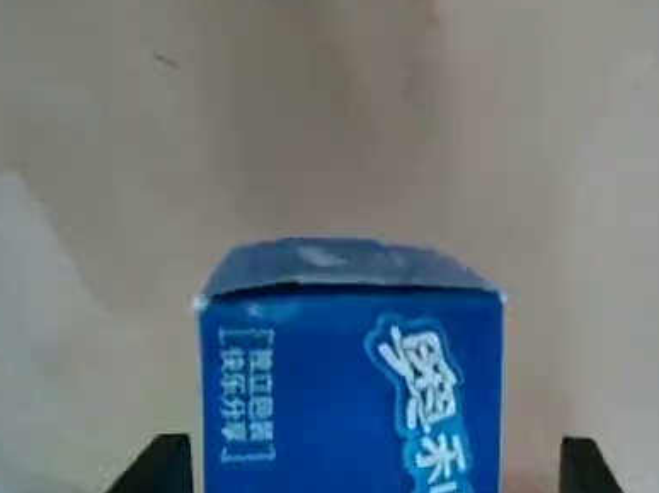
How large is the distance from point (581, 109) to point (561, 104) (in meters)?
0.01

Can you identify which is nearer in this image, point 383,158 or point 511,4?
point 511,4

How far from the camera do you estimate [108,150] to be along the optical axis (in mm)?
565

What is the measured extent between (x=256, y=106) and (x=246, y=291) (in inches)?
14.40

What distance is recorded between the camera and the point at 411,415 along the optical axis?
161 mm

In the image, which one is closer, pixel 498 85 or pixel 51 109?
pixel 498 85

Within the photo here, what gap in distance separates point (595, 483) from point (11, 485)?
975 millimetres

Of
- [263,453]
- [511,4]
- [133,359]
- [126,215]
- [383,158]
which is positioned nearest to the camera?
[263,453]

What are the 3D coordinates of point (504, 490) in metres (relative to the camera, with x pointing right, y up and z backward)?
(0.197, -0.274, -0.725)

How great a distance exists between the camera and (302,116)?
0.51m

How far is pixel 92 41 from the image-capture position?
20.01 inches

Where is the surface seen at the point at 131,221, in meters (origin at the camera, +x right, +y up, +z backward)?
(-0.171, 0.022, -0.606)

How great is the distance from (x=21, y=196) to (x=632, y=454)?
636mm

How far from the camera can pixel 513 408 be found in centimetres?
64.5

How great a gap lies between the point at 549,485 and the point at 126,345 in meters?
0.47

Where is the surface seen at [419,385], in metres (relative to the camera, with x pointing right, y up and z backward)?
(0.022, -0.034, -0.161)

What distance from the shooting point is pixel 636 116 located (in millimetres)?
442

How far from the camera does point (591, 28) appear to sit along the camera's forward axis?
41.5 centimetres

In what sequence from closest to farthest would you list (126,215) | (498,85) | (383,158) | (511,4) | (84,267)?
(511,4) < (498,85) < (383,158) < (126,215) < (84,267)

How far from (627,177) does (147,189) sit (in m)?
0.39

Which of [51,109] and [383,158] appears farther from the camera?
[51,109]

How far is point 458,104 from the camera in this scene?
469 millimetres

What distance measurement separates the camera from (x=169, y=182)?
0.57m
